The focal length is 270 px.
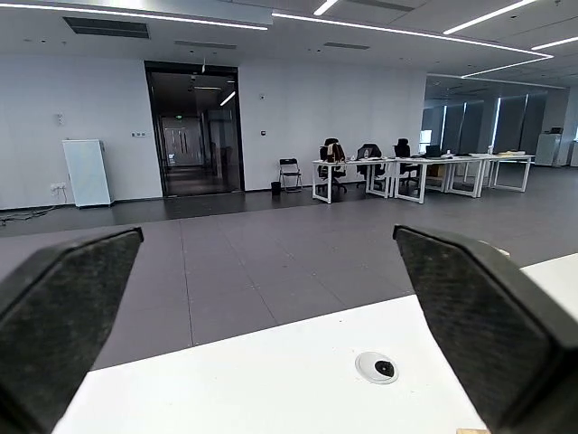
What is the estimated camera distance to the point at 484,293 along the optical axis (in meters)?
0.06

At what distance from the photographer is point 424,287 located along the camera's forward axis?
79 millimetres

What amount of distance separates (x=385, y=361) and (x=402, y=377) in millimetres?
33

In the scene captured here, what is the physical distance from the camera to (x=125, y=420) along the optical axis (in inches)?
12.91

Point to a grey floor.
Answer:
(271, 261)

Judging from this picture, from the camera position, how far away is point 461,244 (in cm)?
6.4

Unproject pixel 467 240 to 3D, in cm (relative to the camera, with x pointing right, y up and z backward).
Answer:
(4.3, -0.3, -6.5)

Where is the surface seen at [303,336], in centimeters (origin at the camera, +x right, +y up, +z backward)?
(3.0, -18.7, -47.0)

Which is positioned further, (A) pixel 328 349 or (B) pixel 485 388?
(A) pixel 328 349

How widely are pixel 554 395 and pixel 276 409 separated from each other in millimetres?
365

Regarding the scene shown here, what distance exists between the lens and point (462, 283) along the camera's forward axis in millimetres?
63

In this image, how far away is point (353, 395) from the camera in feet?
1.17

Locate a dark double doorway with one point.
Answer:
(193, 135)

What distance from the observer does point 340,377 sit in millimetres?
386

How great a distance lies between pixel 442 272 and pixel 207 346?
0.46 meters

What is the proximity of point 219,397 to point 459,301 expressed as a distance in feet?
1.25

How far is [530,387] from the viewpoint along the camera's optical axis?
44 mm

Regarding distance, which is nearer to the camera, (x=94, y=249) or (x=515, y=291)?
(x=515, y=291)

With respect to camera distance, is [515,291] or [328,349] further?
[328,349]
